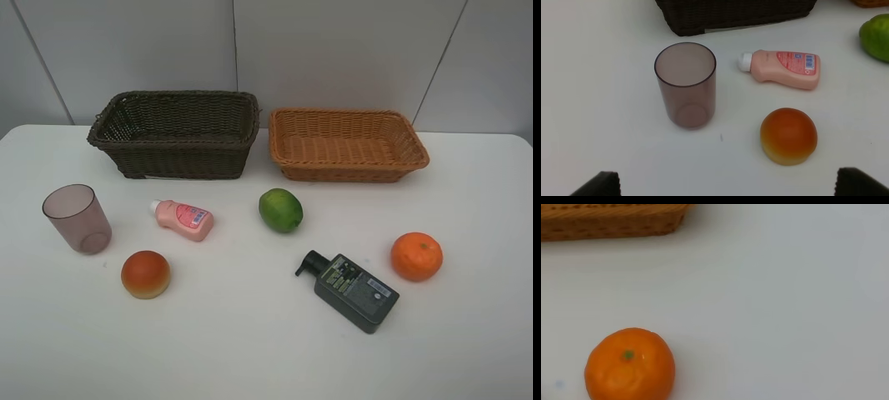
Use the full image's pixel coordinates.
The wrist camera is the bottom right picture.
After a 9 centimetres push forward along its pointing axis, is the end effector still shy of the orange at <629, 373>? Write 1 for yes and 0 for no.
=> 1
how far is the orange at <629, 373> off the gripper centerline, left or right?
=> Left 0.052 metres.
